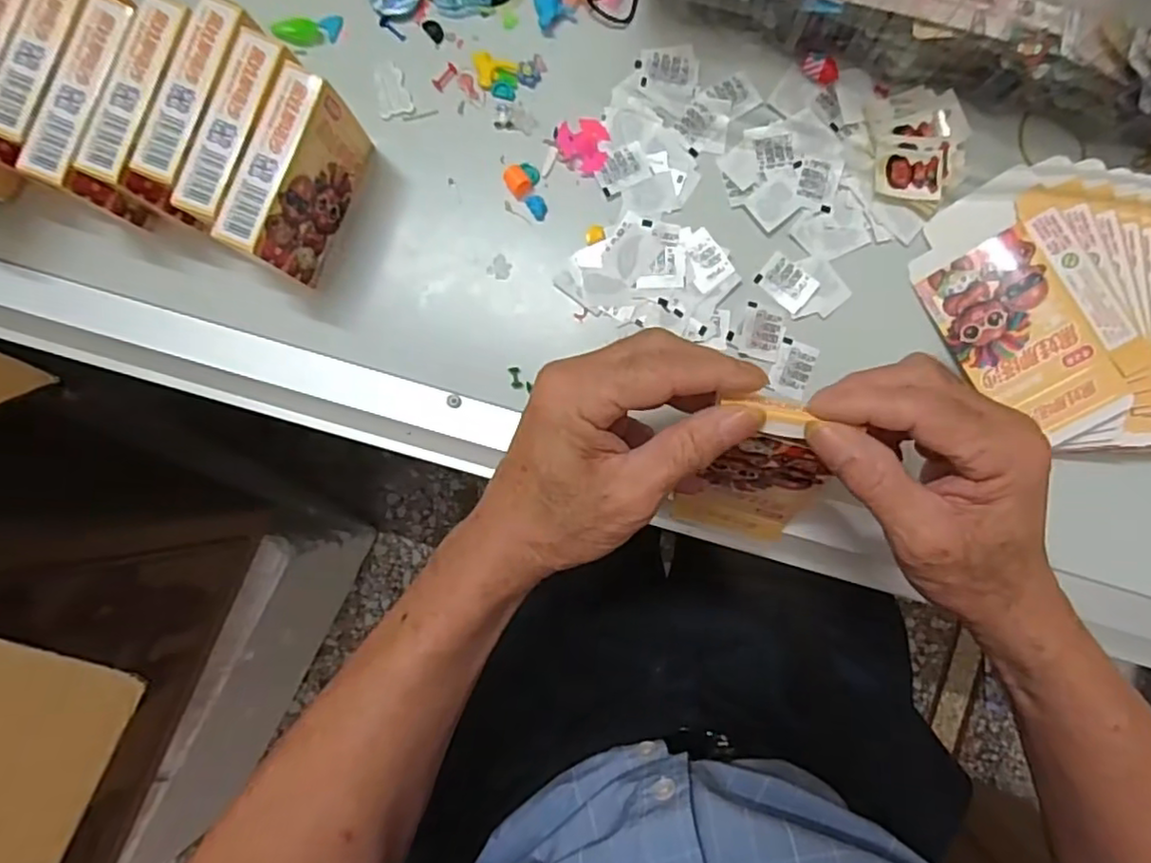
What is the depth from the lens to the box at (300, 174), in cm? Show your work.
Opposite edges: (335, 91), (260, 260)
Real size across the view ≈ 9.5 cm
Size in pixels = √((335 - 260)² + (260 - 91)²) = 185 px
Focal length ≈ 660 px
Depth = focal length · real size / size in pixels = 660 · 9.5 / 185 = 33.9 cm
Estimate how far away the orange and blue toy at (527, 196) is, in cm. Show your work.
Opposite edges: (521, 162), (533, 221)
Real size across the view ≈ 3.4 cm
Size in pixels = √((533 - 521)² + (221 - 162)²) = 60 px
Depth = focal length · real size / size in pixels = 660 · 3.4 / 60 = 37.4 cm
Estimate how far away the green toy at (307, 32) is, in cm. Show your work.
Opposite edges: (270, 30), (342, 27)
Real size across the view ≈ 4.0 cm
Size in pixels = √((342 - 270)² + (30 - 27)²) = 72 px
Depth = focal length · real size / size in pixels = 660 · 4.0 / 72 = 36.7 cm
